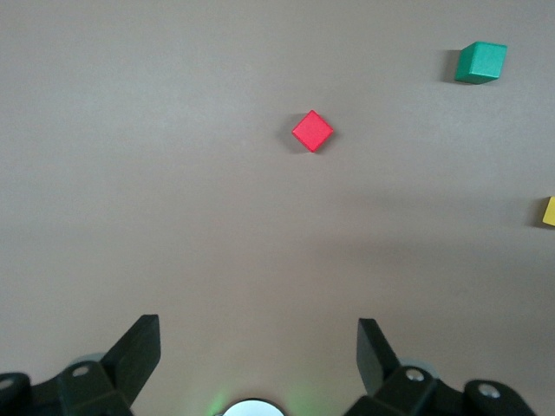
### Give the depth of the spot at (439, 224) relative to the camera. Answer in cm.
62.2cm

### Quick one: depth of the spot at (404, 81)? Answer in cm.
57.4cm

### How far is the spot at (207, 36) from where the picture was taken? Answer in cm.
56.6cm

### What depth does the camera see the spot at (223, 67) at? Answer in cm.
57.6cm

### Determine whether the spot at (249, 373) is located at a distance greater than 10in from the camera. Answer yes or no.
yes

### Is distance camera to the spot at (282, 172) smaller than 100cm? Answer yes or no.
yes

